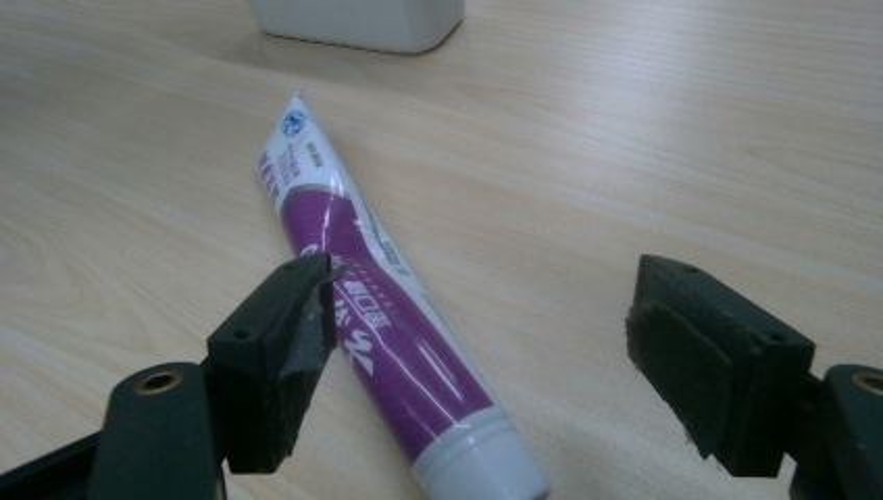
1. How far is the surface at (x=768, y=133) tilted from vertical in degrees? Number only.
90
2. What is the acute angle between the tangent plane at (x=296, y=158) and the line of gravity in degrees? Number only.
71
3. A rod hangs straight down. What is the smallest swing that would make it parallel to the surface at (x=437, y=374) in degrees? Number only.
76
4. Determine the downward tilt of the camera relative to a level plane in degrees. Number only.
53
